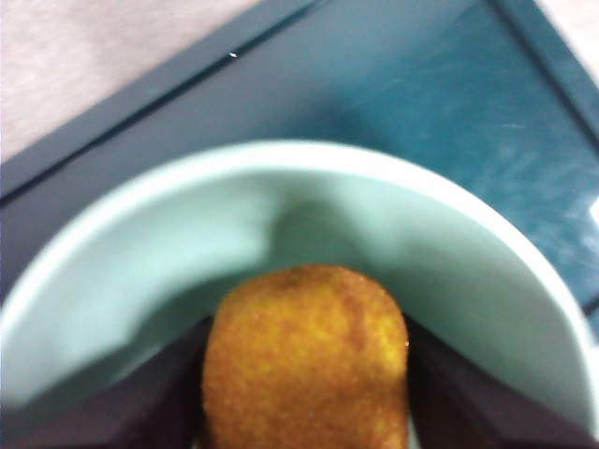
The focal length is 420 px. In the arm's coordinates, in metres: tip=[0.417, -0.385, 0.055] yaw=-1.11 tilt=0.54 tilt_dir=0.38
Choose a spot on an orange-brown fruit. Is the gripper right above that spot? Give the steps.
Orange-brown fruit: at (304, 345)
Spot straight below the gripper: (309, 327)
Gap right in the image ~ -0.003 m
Gap up in the image ~ -0.002 m
Image right, in the arm's axes = (cos(yaw), sin(yaw)) = (cos(-1.11), sin(-1.11)) = (0.445, -0.896)
Image up, in the arm's axes = (-sin(yaw), cos(yaw)) = (0.896, 0.445)
Move = gap right * image right + gap up * image up = -0.003 * (0.445, -0.896) + (-0.002) * (0.896, 0.445) = (-0.003, 0.002) m
New position = tip + move = (0.417, -0.385) + (-0.003, 0.002) = (0.414, -0.383) m
Distance to move = sqrt((-0.003)**2 + 0.002**2) = 0.004 m
Lined up (within 0.02 m)? 0.004 < 0.02, so yes
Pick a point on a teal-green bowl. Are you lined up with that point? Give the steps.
Teal-green bowl: at (112, 234)
Spot straight below the gripper: (309, 327)
Gap right in the image ~ -0.047 m
Gap up in the image ~ 0.024 m
Image right, in the arm's axes = (cos(yaw), sin(yaw)) = (cos(-1.11), sin(-1.11)) = (0.445, -0.896)
Image up, in the arm's axes = (-sin(yaw), cos(yaw)) = (0.896, 0.445)
Move = gap right * image right + gap up * image up = -0.047 * (0.445, -0.896) + 0.024 * (0.896, 0.445) = (0.001, 0.053) m
New position = tip + move = (0.417, -0.385) + (0.001, 0.053) = (0.418, -0.332) m
Distance to move = sqrt(0.001**2 + 0.053**2) = 0.053 m
Lined up (within 0.02 m)? 0.053 >= 0.02, so no
